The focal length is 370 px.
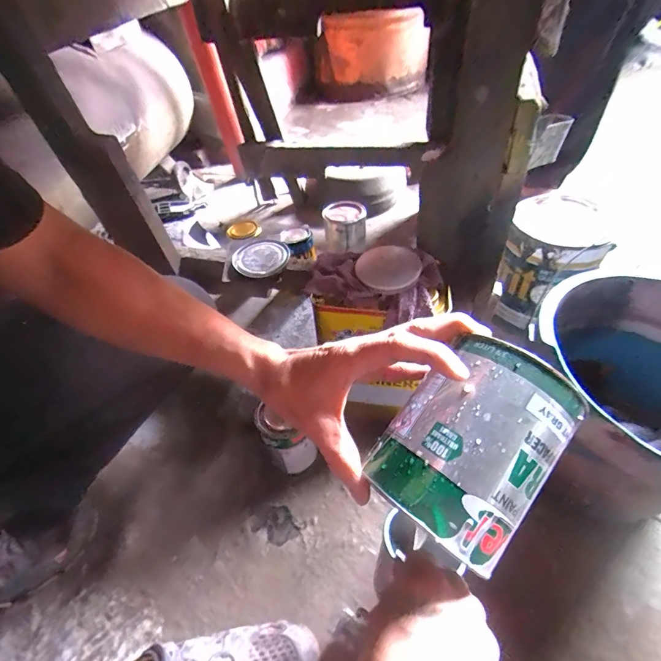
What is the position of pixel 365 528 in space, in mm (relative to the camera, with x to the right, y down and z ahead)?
(47, 269, 501)

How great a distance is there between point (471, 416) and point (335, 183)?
0.885 metres

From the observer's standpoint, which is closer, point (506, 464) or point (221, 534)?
point (506, 464)

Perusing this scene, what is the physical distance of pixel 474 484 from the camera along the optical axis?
22.1cm

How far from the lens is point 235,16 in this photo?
0.813 m

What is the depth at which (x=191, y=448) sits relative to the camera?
611mm

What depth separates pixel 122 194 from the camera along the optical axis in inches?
20.81

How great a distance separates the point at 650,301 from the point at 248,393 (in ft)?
1.973

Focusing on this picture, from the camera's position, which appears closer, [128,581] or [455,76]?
[455,76]

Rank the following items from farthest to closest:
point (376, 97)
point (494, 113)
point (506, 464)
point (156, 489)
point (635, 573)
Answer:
point (376, 97)
point (156, 489)
point (635, 573)
point (494, 113)
point (506, 464)

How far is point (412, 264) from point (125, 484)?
0.535 metres

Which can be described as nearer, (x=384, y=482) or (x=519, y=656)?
(x=384, y=482)

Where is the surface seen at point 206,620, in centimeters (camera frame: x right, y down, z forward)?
(-14.9, 35.0, 44.5)

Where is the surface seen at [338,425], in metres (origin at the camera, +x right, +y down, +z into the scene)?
(0.006, 0.069, 0.270)

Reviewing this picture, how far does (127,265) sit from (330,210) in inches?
23.53

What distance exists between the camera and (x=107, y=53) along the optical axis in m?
0.871

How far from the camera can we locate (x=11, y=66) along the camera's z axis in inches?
16.94

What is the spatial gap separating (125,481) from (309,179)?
0.838m

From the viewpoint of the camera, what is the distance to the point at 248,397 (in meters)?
0.664

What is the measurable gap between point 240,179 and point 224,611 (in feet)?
3.546

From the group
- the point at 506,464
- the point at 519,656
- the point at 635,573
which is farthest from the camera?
the point at 635,573

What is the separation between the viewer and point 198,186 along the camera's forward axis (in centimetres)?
117.1

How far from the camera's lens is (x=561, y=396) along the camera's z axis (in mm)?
233
